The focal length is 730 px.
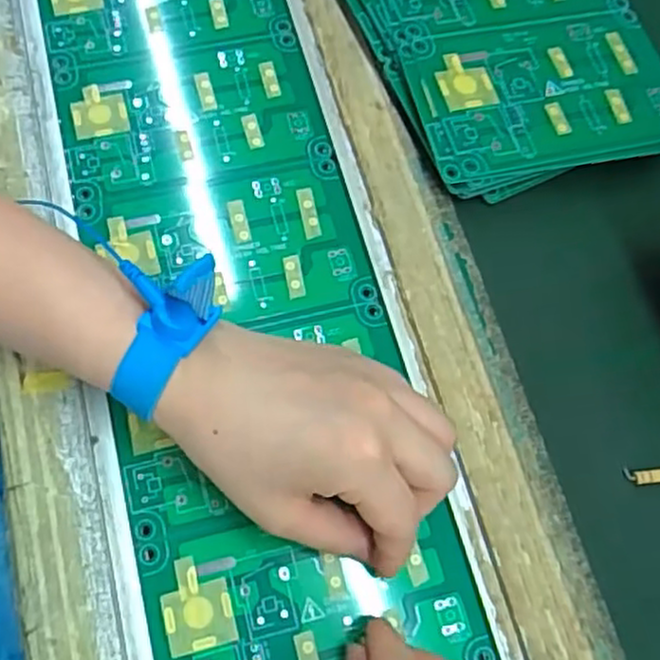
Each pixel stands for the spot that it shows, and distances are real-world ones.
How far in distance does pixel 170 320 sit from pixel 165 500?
0.305 feet

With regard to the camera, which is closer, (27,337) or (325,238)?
(27,337)

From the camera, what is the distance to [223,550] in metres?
0.31

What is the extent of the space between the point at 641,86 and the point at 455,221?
0.417ft

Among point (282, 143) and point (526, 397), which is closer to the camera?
point (526, 397)

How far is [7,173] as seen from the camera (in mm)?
350

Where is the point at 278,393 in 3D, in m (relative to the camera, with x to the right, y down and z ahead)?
(-0.020, 0.024, 0.274)

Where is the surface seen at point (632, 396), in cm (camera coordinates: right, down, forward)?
(14.1, 3.1, 35.2)

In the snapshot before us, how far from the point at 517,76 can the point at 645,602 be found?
10.06 inches

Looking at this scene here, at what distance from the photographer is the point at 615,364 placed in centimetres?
35.8

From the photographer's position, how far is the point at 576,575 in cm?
31.7

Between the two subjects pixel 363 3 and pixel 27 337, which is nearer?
pixel 27 337

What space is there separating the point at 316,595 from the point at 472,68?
268 mm

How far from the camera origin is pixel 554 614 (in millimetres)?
312

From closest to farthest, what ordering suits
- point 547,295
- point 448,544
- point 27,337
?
point 27,337, point 448,544, point 547,295

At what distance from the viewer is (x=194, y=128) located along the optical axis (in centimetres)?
38.1

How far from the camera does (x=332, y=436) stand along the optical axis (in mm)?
264

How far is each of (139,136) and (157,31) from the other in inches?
2.82

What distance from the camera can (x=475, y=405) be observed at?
338 mm

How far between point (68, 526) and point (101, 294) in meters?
0.10

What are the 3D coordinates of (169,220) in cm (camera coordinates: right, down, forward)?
(-8.2, -5.6, 36.1)

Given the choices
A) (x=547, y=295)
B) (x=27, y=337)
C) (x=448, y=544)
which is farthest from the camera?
(x=547, y=295)

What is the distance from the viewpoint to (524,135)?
36.7cm
